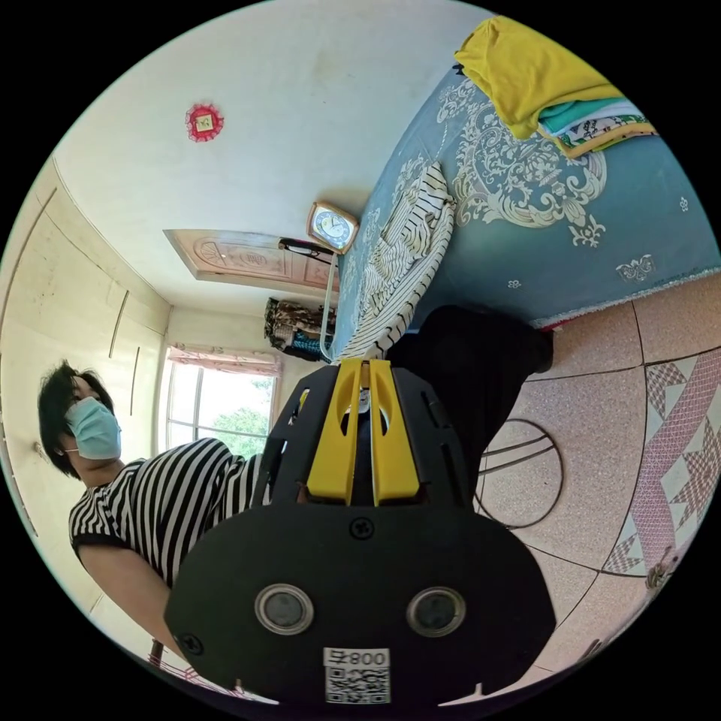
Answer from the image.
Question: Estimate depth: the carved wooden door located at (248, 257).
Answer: 2.13 m.

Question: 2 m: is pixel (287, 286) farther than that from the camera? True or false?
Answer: True.

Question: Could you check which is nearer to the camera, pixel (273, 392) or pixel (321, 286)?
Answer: Pixel (321, 286).

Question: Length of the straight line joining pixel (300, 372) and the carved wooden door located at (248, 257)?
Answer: 2.21 m.

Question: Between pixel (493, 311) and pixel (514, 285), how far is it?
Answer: 0.14 m.

